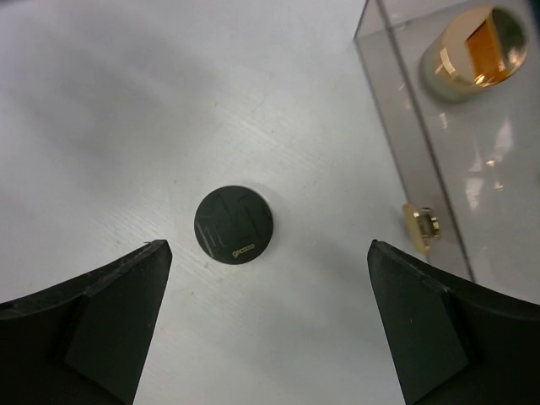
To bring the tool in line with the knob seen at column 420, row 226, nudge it right.
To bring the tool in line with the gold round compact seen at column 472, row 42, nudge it right.
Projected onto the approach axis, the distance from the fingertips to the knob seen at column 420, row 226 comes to 6.0 centimeters.
